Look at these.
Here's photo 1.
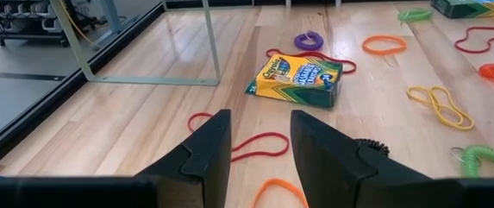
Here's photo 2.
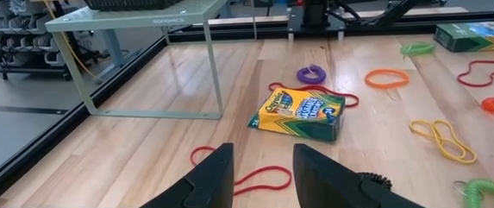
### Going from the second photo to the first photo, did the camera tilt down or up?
Down

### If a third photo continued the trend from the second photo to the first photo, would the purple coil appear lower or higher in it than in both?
Higher

